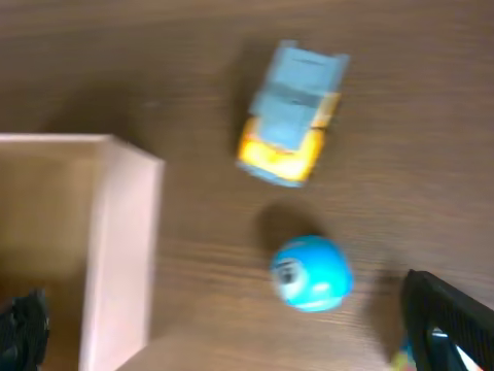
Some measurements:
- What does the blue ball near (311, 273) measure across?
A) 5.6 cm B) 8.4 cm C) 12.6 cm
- A) 5.6 cm
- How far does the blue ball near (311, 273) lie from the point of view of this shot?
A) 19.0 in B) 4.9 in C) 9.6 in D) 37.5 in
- C) 9.6 in
